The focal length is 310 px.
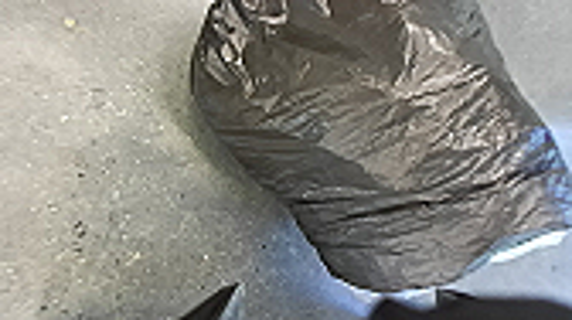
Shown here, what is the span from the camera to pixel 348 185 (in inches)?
9.42

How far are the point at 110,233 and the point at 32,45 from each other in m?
0.204

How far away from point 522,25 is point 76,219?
91.9 cm

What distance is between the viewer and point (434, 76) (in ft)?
0.700

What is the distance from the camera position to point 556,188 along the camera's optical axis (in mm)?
231

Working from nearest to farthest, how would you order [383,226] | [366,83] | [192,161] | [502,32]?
[366,83]
[383,226]
[192,161]
[502,32]

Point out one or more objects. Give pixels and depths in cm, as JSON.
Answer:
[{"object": "trash bag", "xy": [376, 161], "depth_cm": 22.6}, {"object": "floor", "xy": [110, 171], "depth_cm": 33.9}]

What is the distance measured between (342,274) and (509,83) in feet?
0.707

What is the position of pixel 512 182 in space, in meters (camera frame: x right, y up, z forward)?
(0.165, -0.016, 0.225)

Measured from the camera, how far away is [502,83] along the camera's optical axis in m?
0.224

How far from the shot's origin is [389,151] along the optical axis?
223 millimetres

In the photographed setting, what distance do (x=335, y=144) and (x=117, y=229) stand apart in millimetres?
271

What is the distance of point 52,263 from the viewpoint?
0.323 meters

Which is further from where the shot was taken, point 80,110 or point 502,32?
point 502,32

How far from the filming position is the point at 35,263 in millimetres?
317

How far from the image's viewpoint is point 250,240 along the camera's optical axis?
16.62 inches

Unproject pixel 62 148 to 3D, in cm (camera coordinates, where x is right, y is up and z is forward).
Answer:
(-23.0, 1.2, 31.8)

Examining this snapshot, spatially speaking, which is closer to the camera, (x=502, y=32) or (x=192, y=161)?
(x=192, y=161)
